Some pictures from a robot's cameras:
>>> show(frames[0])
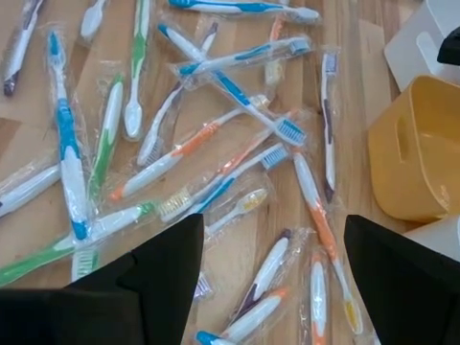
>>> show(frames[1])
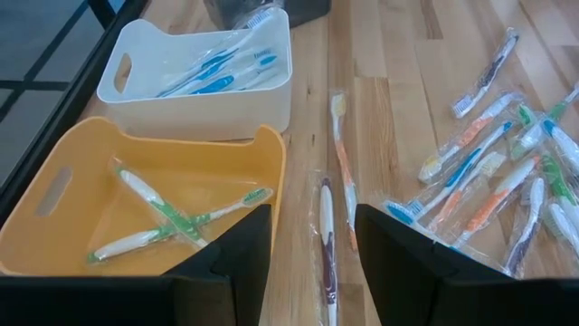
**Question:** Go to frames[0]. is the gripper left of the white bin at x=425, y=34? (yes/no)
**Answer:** Yes

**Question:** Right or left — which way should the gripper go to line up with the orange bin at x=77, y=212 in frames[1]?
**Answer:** Left

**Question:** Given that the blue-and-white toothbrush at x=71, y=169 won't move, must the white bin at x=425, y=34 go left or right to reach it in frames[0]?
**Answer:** Left

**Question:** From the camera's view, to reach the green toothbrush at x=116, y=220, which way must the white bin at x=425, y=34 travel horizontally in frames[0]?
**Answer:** Left

